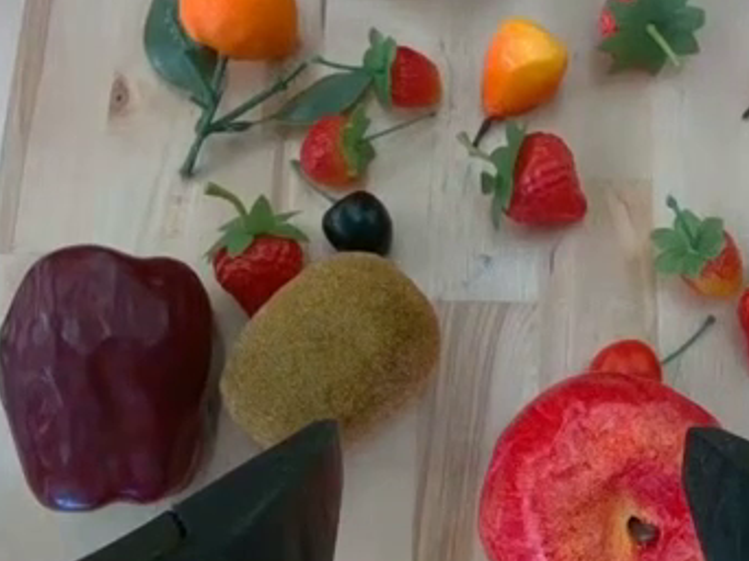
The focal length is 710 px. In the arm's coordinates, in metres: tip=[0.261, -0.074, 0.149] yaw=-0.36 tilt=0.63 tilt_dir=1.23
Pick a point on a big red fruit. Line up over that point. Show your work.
Big red fruit: pixel (596, 509)
Where the gripper would land: (494, 488)
Offset right in the image ≈ 0.026 m
Offset up in the image ≈ -0.006 m
Image right, in the arm's axes = (cos(yaw), sin(yaw)) = (cos(-0.36), sin(-0.36)) = (0.936, -0.352)
Image up, in the arm's axes = (-sin(yaw), cos(yaw)) = (0.352, 0.936)
Move = offset right * image right + offset up * image up = 0.026 * (0.936, -0.352) + (-0.006) * (0.352, 0.936) = (0.022, -0.015) m
Goal = tip + move = (0.261, -0.074) + (0.022, -0.015) = (0.283, -0.089) m
Length of the move = sqrt(0.022^2 + (-0.015)^2) = 0.027 m
Already lined up (within 0.02 m)? 0.027 >= 0.02, so no
